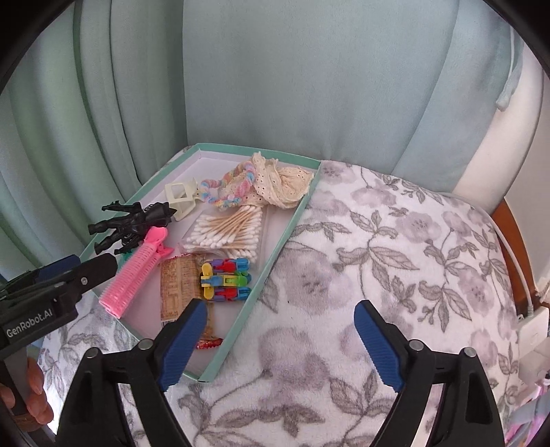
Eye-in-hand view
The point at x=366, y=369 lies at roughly 0.141 m from the camera.
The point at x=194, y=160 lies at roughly 0.346 m from the camera.
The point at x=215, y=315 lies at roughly 0.178 m from the camera.
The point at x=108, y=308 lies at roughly 0.135 m from the camera.
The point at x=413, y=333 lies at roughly 0.155 m from the camera.
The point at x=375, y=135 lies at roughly 0.264 m from the camera.
